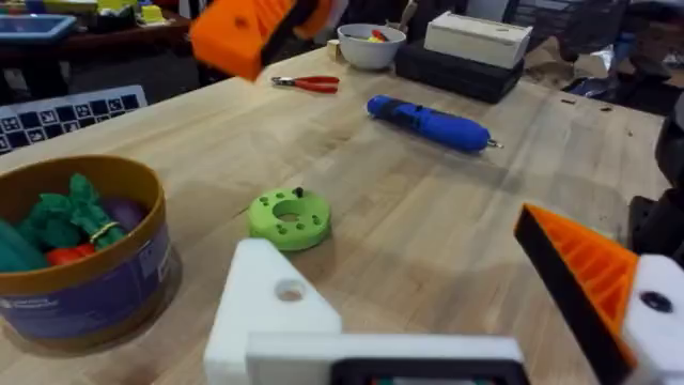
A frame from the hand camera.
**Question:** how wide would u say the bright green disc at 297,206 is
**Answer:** 8.3 centimetres.

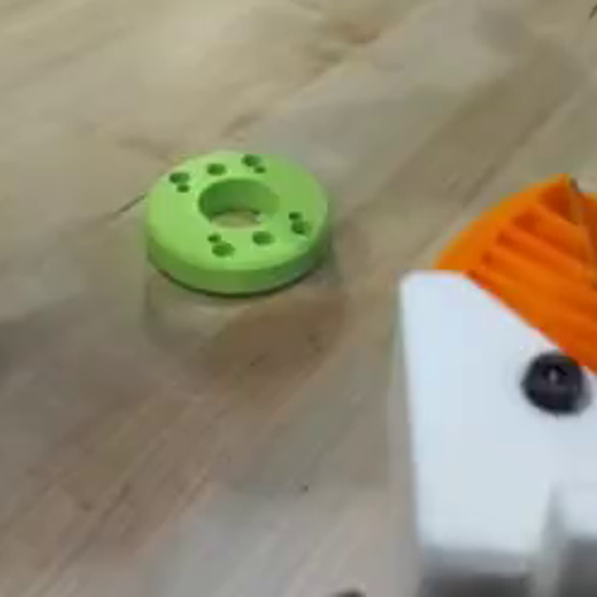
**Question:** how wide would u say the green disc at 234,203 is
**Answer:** 8.2 centimetres.

